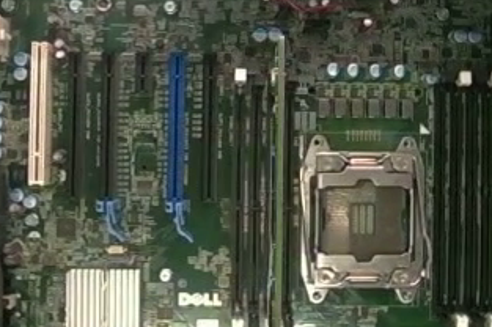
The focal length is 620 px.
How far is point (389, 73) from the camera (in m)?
0.387
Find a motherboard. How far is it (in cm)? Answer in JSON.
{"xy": [227, 156], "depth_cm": 38.2}
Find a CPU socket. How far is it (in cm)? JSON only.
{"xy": [363, 239], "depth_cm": 38.1}
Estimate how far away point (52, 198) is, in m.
0.379
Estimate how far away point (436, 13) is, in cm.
38.8
